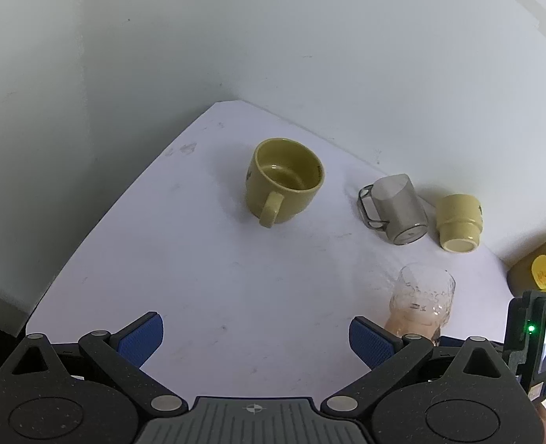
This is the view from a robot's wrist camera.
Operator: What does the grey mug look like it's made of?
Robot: It looks like it's made of metal.
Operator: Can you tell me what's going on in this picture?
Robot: A black gripper with blue pads reaches over a pale table with several mugs and cups on it, including an olive-coloured mug and a grey one.
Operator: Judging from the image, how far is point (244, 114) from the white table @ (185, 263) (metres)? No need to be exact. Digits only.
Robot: 0.30
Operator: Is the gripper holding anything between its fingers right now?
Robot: No, there doesn't seem to be anything held between its fingers.
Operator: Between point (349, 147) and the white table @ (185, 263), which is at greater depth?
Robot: point (349, 147)
